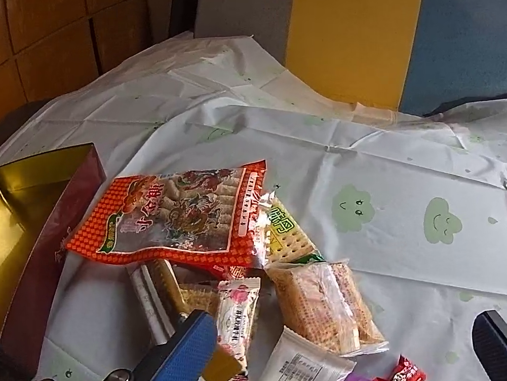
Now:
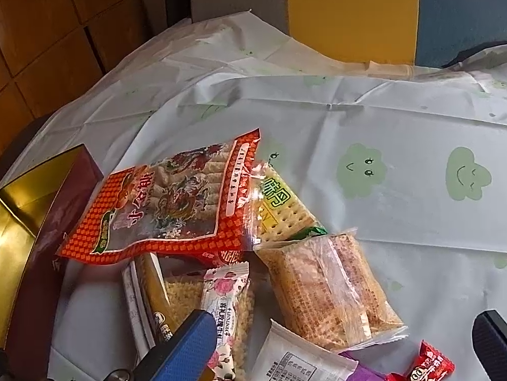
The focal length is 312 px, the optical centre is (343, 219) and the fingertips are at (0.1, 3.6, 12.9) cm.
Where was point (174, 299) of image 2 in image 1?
[187, 304]
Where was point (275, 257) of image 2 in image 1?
[283, 276]
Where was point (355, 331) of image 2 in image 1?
[348, 341]
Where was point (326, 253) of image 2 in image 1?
[326, 277]
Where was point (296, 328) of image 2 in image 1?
[300, 336]
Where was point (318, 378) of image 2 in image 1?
[324, 375]
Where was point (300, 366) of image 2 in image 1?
[308, 364]
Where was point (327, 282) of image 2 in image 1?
[327, 300]
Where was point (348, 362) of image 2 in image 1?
[348, 363]
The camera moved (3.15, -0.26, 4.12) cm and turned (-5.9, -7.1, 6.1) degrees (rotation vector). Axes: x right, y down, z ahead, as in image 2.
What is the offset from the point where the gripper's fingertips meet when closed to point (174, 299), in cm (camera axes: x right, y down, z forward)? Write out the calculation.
In image 1: (187, 304)
Lens distortion: too large to triangulate
Estimated depth: about 18.7 cm
Right of the camera: about -11.6 cm
Down from the camera: about 5.5 cm
Offset = (right, down, depth) - fingertips = (-11.6, 5.5, 18.7) - (0.1, 3.6, 12.9) = (-11.7, 1.9, 5.8) cm
Would closing now pinch that exact spot? no
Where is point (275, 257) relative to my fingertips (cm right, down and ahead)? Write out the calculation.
In image 1: (283, 276)
Lens distortion: small
Corrected for the turn = (283, 276) rotated by (5.9, 7.1, -6.1) degrees = (327, 247)
Shift in x = 327 - 275 = 52 px
Pixels from centre = 327 - 343 = -16 px
Depth = (focal length * move right - pixels from centre * move ahead) / shift = (312 * 3.15 - (-16) * 4.12) / 52 = (982.8 - (-65.92)) / 52 = 1048.72 / 52 = 20.2 cm
Right of the camera = (x - centre x) * depth / focal length = (275 - 343) * 20.2 / 312 = -4.4 cm
Down from the camera = (y - centre y) * depth / focal length = (257 - 219) * 20.2 / 312 = 2.5 cm
Offset = (right, down, depth) - fingertips = (-4.4, 2.5, 20.2) - (0.1, 3.6, 12.9) = (-4.5, -1.1, 7.3) cm
Would closing now pinch that exact spot? no
